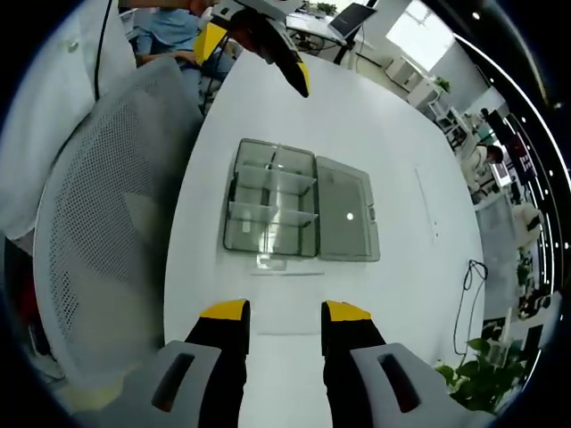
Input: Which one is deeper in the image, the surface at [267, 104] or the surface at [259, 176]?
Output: surface at [267, 104]
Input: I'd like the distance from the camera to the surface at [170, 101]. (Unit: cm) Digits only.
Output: 21
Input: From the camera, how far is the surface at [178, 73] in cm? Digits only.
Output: 20
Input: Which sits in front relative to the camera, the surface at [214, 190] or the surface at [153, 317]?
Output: surface at [153, 317]
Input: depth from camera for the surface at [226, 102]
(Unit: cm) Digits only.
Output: 33
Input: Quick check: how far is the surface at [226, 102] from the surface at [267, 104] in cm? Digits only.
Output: 9
